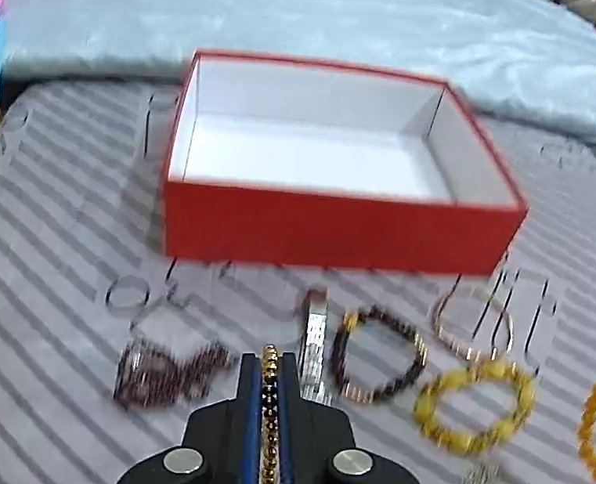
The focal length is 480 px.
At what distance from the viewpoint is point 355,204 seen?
0.271 meters

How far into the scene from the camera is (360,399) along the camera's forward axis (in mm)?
252

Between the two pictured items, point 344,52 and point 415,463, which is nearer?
point 415,463

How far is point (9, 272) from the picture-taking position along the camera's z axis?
263mm

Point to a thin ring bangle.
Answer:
[471,327]

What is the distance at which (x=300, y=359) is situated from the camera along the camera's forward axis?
26.5 cm

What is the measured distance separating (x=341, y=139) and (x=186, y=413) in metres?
0.283

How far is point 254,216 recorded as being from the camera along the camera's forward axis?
0.273 meters

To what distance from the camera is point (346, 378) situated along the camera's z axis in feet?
0.847

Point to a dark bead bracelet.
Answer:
(377, 363)

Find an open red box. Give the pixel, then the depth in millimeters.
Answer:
(337, 225), 283 millimeters

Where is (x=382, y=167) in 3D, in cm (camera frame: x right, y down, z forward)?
(7.2, -6.3, 40.4)

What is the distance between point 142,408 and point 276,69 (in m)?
0.295

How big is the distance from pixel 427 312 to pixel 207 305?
5.48 inches

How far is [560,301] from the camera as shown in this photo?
0.327 m

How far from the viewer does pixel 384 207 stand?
27.4cm

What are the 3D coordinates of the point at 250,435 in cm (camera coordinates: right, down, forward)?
(-0.9, 3.6, 8.4)

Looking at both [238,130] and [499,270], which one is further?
[238,130]

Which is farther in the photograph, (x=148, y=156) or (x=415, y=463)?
(x=148, y=156)

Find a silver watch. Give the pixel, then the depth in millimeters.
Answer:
(314, 351), 267 millimeters

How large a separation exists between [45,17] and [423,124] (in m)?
0.436
